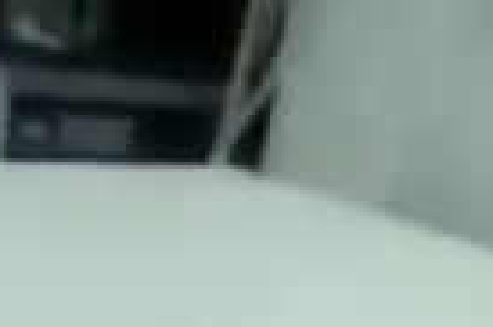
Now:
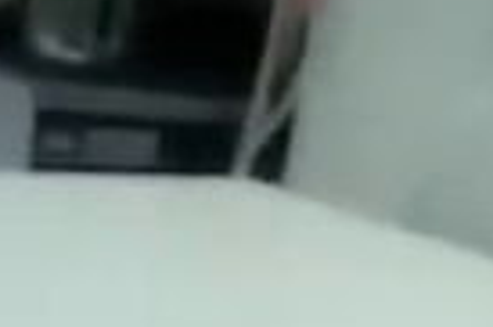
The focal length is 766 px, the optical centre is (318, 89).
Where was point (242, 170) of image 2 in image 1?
[221, 157]
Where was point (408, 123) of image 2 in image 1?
[389, 109]
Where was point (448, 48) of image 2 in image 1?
[429, 32]
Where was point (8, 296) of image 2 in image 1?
out of view
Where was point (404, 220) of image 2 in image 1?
[386, 207]
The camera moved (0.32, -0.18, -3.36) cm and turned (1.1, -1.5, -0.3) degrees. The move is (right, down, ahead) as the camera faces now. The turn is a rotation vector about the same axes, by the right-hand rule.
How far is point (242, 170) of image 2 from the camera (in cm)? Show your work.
In image 1: (221, 157)
Lens distortion: small
Corrected for the turn = (221, 157) rotated by (-1.1, 1.5, 0.3) degrees = (241, 171)
Parallax in x = 241 − 242 = -1 px, too small to triangulate
Depth by eye ≈ 288.9 cm
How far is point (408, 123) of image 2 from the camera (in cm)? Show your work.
In image 1: (389, 109)
Lens distortion: small
Corrected for the turn = (389, 109) rotated by (-1.1, 1.5, 0.3) degrees = (409, 124)
Parallax in x = 409 − 408 = 1 px, too small to triangulate
Depth by eye ≈ 274.5 cm
